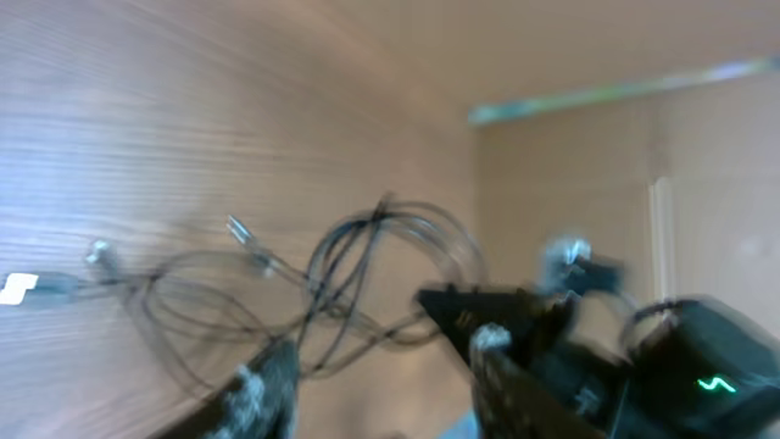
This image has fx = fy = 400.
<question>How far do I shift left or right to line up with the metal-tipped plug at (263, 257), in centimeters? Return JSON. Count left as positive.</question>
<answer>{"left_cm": 16.4}</answer>
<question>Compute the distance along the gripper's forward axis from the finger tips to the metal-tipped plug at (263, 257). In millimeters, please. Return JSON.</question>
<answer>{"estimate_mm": 364}</answer>
